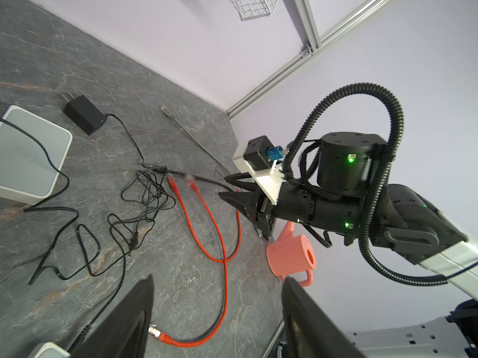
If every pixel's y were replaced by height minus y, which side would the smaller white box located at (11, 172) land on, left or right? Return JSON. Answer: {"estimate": "left"}
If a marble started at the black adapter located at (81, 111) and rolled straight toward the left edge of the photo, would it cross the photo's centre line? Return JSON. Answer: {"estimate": "no"}
